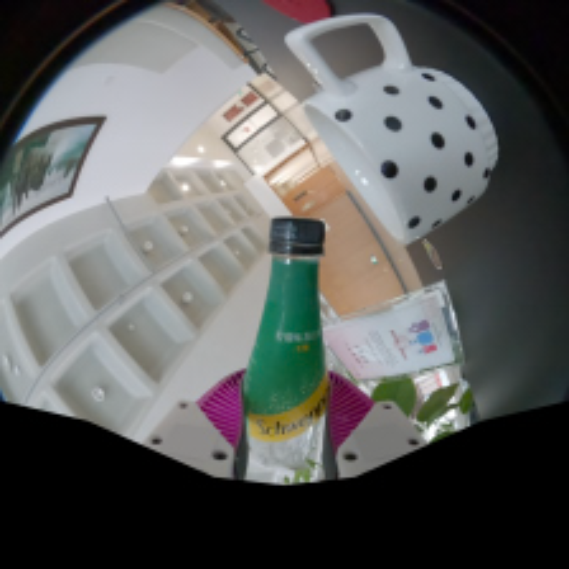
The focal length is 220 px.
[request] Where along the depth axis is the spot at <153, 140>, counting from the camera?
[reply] ~213.3 centimetres
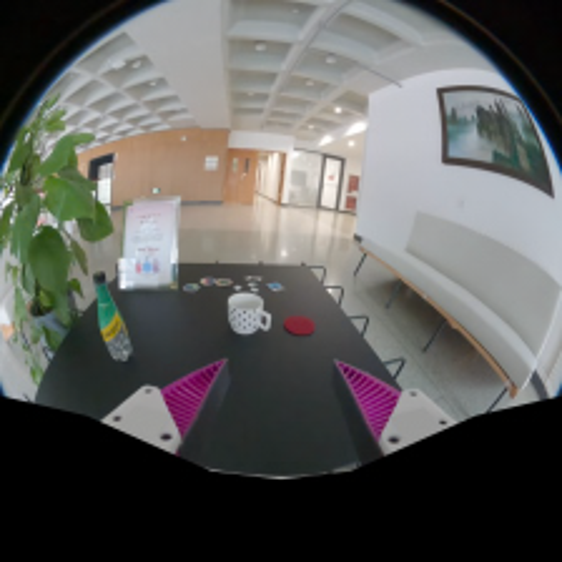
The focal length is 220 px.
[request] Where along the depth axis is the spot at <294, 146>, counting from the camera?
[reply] ~677.3 centimetres
